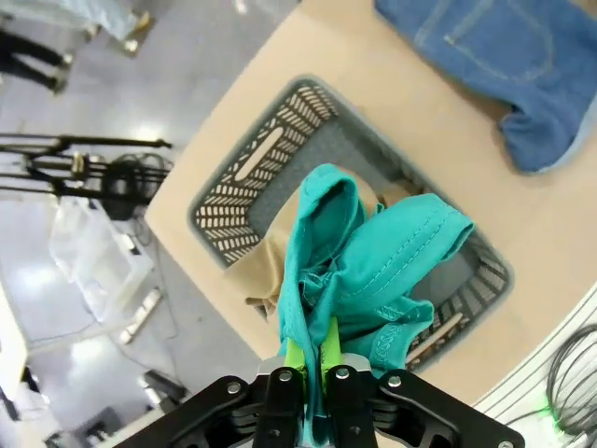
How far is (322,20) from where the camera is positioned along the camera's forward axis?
0.437 meters

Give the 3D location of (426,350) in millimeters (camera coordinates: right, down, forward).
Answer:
(137, 133, 327)

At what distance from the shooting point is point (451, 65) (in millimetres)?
352

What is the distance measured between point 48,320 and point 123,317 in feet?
3.384

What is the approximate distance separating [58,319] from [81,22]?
83.37 inches

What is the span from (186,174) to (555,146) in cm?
53.7

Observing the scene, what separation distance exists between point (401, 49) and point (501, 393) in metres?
0.620

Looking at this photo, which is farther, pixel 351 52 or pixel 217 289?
pixel 217 289

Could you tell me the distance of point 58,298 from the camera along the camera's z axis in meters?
2.004

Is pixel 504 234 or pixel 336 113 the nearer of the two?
pixel 504 234

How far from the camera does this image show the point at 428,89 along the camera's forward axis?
0.397 metres

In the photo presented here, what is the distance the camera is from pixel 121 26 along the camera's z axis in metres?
1.449

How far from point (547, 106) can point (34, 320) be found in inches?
131.27

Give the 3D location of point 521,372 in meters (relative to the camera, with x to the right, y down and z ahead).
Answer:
(0.420, 0.276, 0.494)

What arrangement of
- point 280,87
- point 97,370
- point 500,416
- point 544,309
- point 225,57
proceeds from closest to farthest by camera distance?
point 544,309
point 280,87
point 500,416
point 225,57
point 97,370

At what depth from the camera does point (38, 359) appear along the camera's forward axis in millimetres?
2366

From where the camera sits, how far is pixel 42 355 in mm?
2312

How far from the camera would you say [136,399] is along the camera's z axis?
6.041ft

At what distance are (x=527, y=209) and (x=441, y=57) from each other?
0.220m

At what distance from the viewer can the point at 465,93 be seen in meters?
0.381

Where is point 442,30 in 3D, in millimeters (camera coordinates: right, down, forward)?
(183, -248, 353)

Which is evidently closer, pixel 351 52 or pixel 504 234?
pixel 504 234

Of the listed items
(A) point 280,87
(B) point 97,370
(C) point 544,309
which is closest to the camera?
(C) point 544,309
